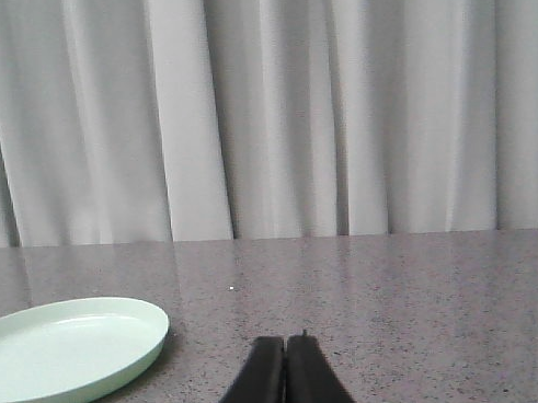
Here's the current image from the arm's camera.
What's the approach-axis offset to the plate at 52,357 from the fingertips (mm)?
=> 290
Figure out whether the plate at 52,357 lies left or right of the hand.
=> left
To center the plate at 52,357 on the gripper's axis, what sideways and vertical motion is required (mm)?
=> 192 left, then 188 down
